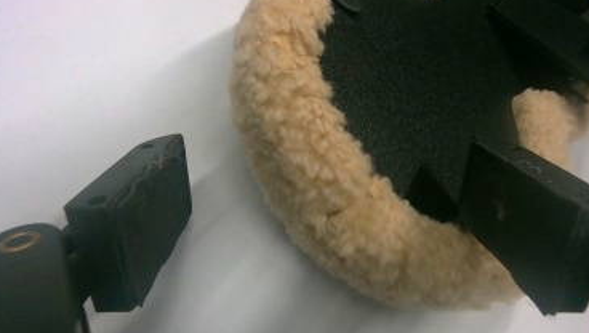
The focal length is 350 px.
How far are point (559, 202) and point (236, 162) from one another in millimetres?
87

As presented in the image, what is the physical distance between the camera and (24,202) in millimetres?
90

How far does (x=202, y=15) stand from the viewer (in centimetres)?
14.5

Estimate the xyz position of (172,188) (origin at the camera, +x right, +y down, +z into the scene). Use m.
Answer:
(-0.029, 0.005, 0.082)

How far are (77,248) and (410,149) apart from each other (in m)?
0.089

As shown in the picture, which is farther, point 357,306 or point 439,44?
point 439,44

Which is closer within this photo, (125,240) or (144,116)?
(125,240)

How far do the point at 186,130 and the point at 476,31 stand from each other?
0.123 meters

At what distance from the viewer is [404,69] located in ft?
0.386

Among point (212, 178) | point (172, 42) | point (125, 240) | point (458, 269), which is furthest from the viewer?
point (172, 42)

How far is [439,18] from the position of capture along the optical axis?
0.136 meters

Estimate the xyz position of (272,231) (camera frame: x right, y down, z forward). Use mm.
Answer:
(-7, 20, 107)

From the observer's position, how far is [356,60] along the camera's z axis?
4.31 inches

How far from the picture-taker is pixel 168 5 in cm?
14.1

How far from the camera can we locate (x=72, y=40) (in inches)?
4.69

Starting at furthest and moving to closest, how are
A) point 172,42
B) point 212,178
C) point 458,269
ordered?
1. point 172,42
2. point 212,178
3. point 458,269

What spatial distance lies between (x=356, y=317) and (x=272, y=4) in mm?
94

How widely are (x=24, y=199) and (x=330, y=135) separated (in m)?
0.081

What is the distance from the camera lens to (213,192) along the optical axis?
0.353 feet

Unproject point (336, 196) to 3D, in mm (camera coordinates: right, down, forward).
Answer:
(11, 7, 87)

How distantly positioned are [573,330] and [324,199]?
114mm

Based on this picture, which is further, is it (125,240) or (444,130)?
(444,130)

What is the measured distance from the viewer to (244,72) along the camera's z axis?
3.71 inches
